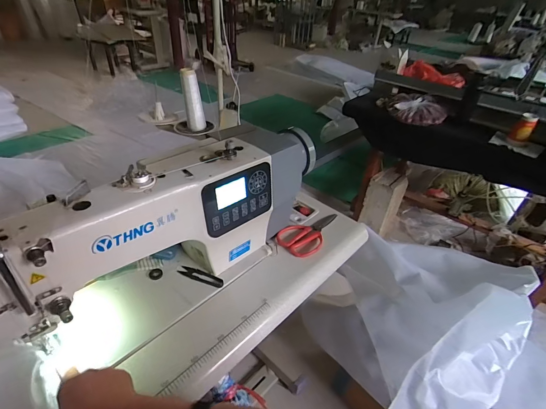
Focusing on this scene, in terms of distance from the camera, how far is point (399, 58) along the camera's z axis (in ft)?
4.872

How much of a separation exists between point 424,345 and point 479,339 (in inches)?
9.03

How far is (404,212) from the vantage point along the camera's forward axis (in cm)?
205.3

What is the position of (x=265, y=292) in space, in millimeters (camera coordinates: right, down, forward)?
(-15, 166, 578)

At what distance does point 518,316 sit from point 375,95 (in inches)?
45.74

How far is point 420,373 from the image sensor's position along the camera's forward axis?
553 millimetres

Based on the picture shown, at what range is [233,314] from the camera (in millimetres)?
543

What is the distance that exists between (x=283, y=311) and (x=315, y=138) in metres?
2.500

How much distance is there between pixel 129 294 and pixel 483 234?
172.3cm

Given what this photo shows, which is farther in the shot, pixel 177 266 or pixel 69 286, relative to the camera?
pixel 177 266

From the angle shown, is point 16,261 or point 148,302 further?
point 148,302

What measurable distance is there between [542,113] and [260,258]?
43.87 inches

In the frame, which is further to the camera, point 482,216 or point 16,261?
point 482,216

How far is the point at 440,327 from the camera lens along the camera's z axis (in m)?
0.730

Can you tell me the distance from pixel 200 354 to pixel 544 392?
2.471 feet

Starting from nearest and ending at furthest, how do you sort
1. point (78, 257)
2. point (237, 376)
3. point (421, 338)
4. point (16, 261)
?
point (16, 261)
point (78, 257)
point (421, 338)
point (237, 376)

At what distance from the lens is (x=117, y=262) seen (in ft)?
1.416

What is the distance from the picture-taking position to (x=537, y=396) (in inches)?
26.13

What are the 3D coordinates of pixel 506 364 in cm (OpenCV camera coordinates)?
(52.4, 36.0, 68.9)

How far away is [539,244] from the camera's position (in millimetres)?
1474

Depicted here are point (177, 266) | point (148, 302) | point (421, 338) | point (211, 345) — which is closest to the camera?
point (211, 345)

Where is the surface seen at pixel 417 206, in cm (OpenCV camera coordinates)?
(92.1, 1.0, 195.0)

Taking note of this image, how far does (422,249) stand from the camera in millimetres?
962
